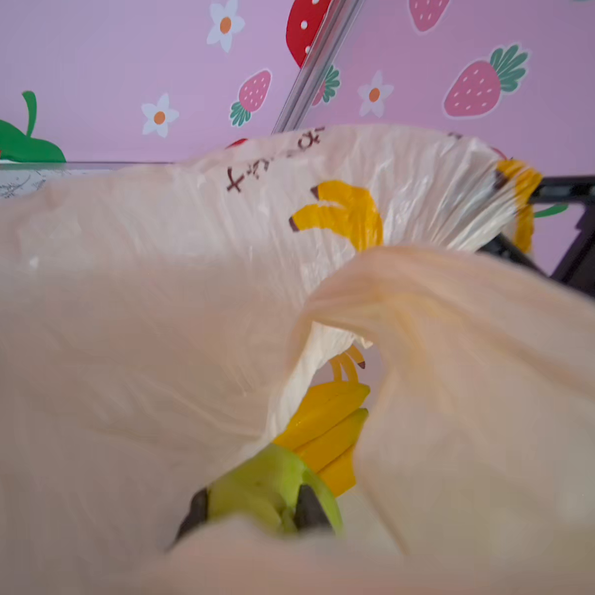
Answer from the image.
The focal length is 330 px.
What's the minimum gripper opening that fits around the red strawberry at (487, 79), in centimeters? Roughly 5.9 centimeters
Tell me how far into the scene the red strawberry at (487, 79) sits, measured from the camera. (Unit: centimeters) Roughly 44.7 centimeters
